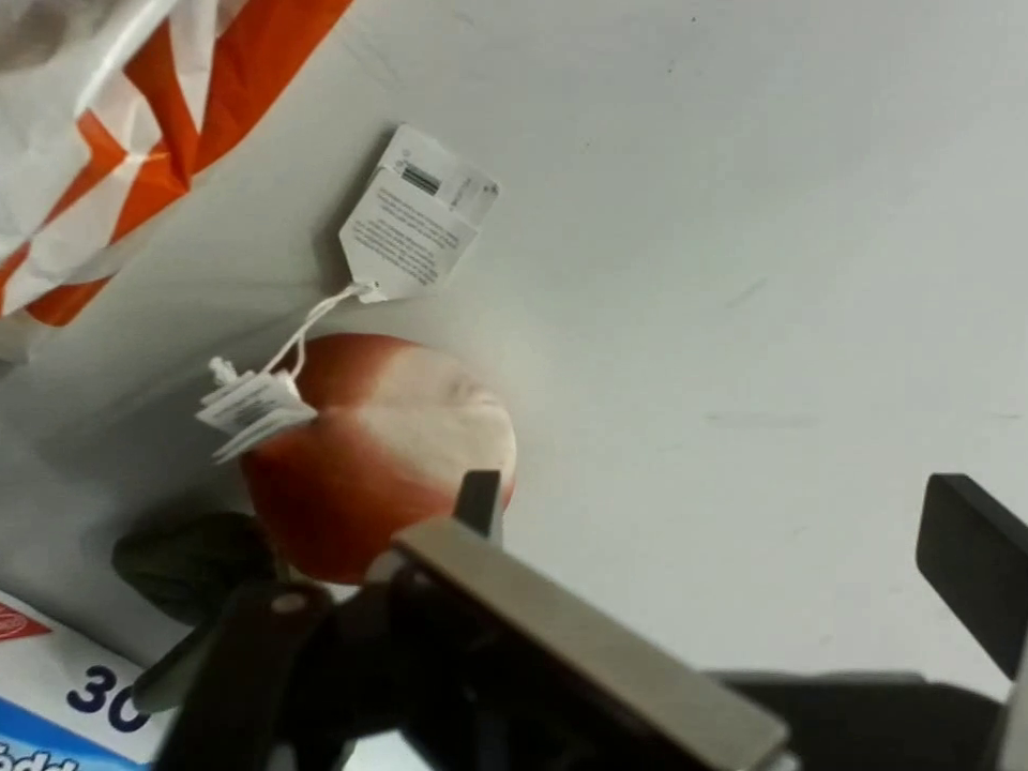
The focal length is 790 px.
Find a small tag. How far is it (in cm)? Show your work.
Location: (412, 228)
Opposite edges: (369, 302), (452, 154)
Size in pixels = sqrt((452 - 369)^2 + (302 - 154)^2) = 170 px
Real size ≈ 5.3 cm
Depth = focal length * real size / size in pixels = 790 * 5.3 / 170 = 24.6 cm
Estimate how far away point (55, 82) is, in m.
0.144
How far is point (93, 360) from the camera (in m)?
0.267
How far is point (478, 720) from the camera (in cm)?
9.8
